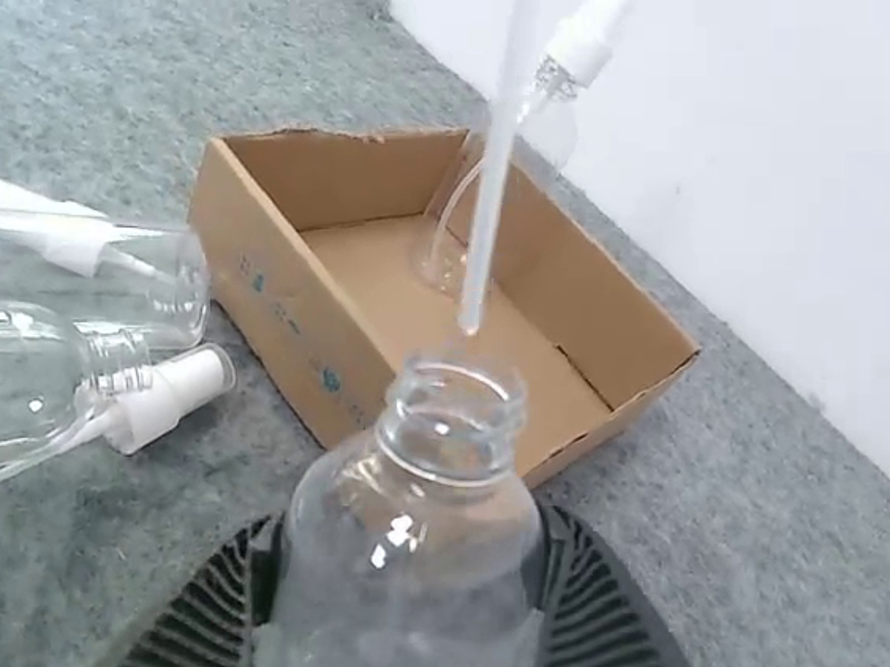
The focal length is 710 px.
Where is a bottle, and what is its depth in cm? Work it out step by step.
Position in the image: (400, 625)
Edges: (281, 549), (526, 576)
Span in pixels = sqrt((526 - 281)**2 + (576 - 549)**2) = 246 px
True span ~ 4.0 cm
Depth = focal length * true span / span in pixels = 710 * 4.0 / 246 = 11.5 cm
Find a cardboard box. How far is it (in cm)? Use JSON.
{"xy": [309, 220], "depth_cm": 33.4}
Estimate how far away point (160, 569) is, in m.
0.21
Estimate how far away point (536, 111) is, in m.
0.30
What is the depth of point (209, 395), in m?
0.25
